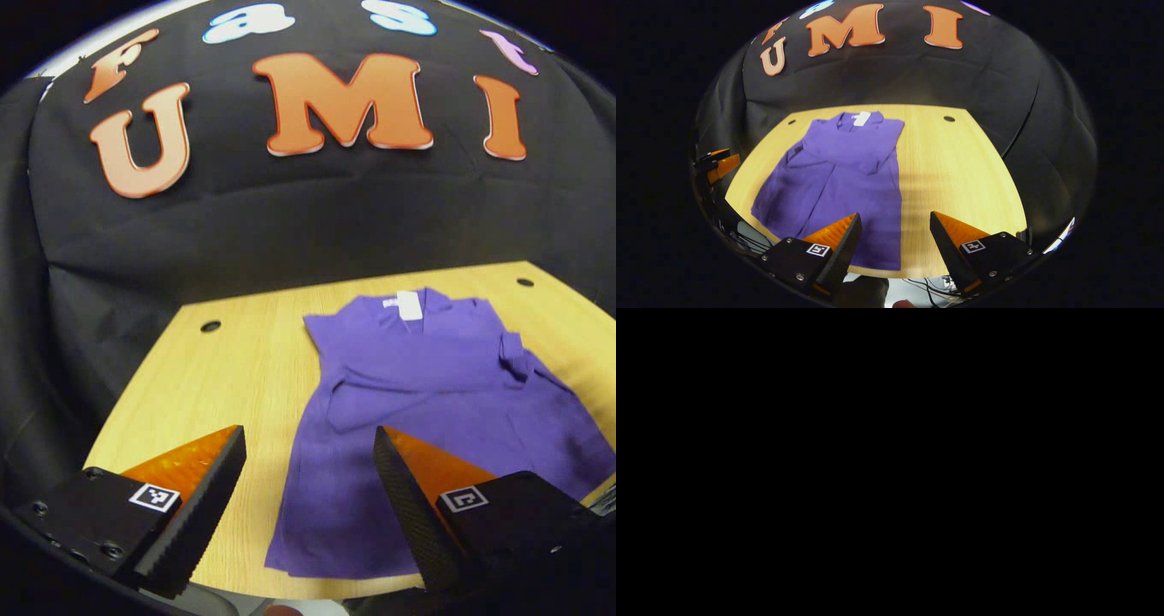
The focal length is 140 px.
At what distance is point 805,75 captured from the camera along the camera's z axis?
0.463 meters

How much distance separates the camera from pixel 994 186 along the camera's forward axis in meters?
0.274

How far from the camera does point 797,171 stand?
313 millimetres

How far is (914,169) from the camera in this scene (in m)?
0.333

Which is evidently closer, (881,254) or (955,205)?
(881,254)

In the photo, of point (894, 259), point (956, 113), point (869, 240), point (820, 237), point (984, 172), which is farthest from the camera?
point (956, 113)

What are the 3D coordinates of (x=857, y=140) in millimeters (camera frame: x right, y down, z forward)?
(-104, -61, 415)

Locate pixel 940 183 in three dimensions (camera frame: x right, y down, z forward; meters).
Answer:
(0.114, 0.067, 0.298)

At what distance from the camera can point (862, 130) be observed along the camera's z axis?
47.6cm

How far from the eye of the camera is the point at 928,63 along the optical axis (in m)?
0.423

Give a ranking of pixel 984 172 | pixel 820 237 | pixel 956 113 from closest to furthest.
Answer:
1. pixel 820 237
2. pixel 984 172
3. pixel 956 113

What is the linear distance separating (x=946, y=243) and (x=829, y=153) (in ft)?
1.196

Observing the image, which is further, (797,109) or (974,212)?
(797,109)

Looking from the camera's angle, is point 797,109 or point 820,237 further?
point 797,109

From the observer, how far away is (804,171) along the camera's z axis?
0.315m

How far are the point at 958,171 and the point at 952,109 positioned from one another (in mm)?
481

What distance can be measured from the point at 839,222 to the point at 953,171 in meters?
0.292

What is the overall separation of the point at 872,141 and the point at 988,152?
1.250 ft

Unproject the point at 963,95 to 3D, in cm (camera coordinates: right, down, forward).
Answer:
(35.2, -34.6, 53.9)

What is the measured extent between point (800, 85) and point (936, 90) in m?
0.705

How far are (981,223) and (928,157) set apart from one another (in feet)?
0.787

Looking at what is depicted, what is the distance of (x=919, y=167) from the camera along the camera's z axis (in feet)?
1.106

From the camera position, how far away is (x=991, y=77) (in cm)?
39.4
